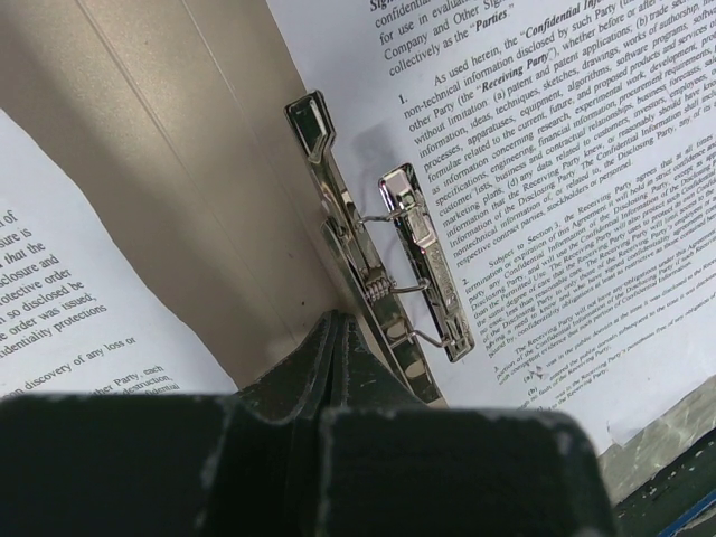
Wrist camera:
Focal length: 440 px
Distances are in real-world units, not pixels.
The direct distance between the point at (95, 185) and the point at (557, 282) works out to seven inches.
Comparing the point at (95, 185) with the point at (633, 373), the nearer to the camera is the point at (95, 185).
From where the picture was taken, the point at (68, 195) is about four inches away.
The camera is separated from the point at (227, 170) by five inches.
